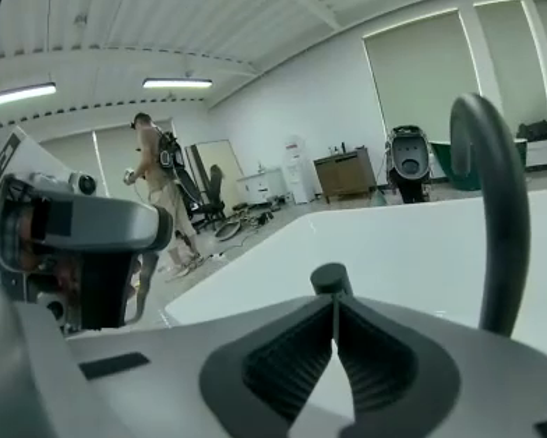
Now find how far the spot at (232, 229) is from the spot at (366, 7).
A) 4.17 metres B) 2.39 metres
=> A) 4.17 metres
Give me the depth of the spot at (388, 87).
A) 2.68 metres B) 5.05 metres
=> A) 2.68 metres
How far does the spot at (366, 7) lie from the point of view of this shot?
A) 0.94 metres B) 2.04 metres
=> B) 2.04 metres
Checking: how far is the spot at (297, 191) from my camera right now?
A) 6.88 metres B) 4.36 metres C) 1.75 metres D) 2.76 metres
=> B) 4.36 metres
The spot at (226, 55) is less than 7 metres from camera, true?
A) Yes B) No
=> A) Yes
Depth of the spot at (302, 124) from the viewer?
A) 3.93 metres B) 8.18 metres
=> A) 3.93 metres
